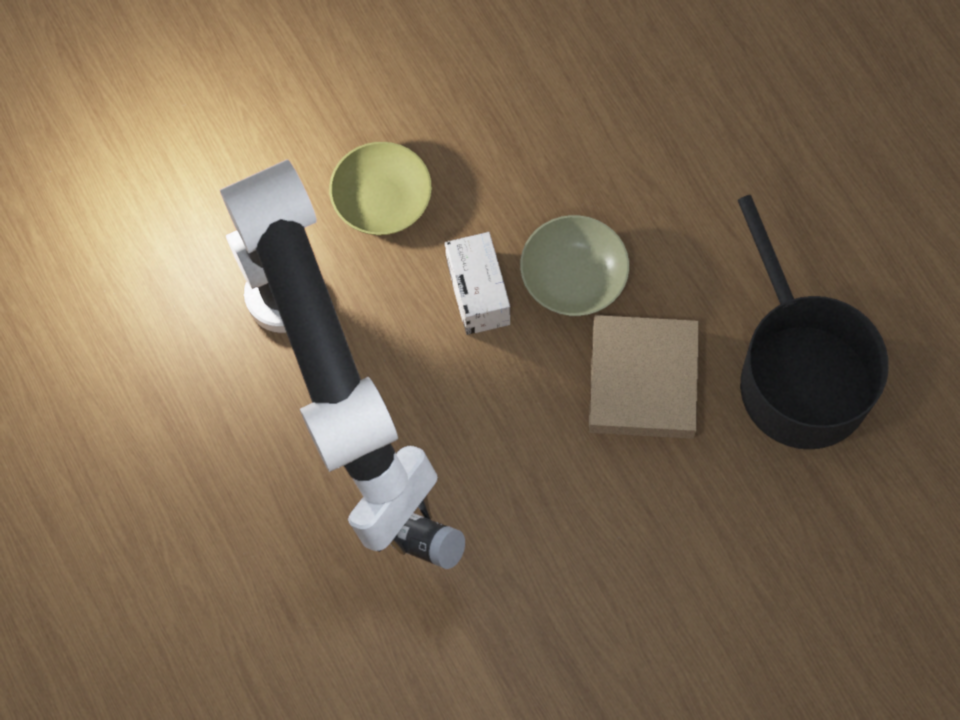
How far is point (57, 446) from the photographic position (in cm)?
263.6

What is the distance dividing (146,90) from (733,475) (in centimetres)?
110.3

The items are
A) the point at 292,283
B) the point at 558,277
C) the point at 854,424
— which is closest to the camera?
the point at 292,283

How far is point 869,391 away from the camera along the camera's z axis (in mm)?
2645

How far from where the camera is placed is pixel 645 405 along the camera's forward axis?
260.5cm

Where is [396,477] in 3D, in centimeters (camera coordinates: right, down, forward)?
(-10.3, 14.5, 219.8)

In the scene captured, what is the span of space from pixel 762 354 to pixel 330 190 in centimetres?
69.9

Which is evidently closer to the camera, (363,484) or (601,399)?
(363,484)

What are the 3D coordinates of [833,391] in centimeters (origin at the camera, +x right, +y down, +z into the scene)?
(52.4, 4.7, 264.7)

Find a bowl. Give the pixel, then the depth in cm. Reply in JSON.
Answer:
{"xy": [574, 265], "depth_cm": 272.0}

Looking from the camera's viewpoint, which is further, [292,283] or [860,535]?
[860,535]

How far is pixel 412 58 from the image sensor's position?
2.849 meters

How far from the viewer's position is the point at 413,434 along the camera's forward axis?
263.6 centimetres

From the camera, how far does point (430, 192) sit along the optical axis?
107.25 inches

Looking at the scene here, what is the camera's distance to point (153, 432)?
8.665 feet

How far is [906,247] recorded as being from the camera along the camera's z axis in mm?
2728

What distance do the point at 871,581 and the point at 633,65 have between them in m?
0.893

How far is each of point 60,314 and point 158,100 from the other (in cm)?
38.5
